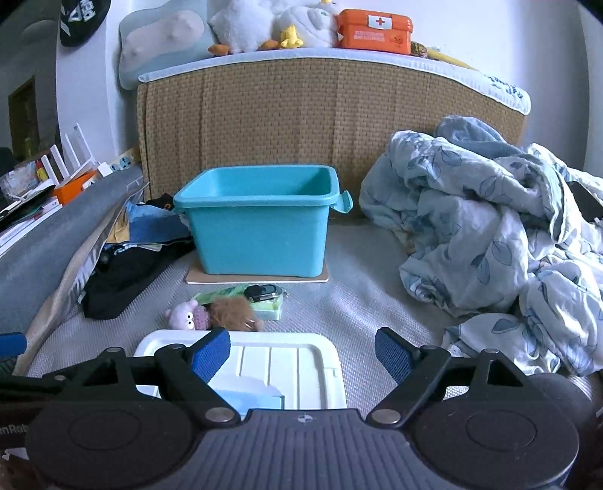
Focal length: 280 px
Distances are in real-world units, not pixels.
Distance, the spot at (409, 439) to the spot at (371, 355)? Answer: approx. 30.4 cm
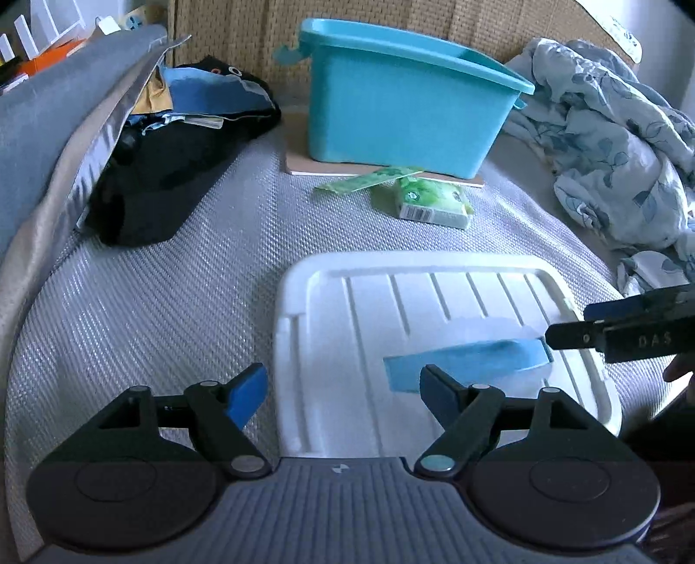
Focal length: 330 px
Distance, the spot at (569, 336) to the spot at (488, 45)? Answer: approx. 61.6 cm
